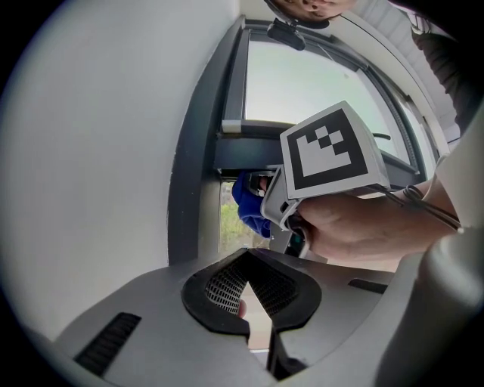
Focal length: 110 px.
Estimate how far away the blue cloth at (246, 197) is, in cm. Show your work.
Actual size: about 12.2 cm
Edges: (239, 175), (260, 234)
Size in pixels = sqrt((260 - 239)^2 + (234 - 175)^2) = 63 px
Depth = focal length * actual size / size in pixels = 110 * 12.2 / 63 = 21.3 cm
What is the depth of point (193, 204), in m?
0.132
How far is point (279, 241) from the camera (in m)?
0.150
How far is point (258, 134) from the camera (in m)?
0.198
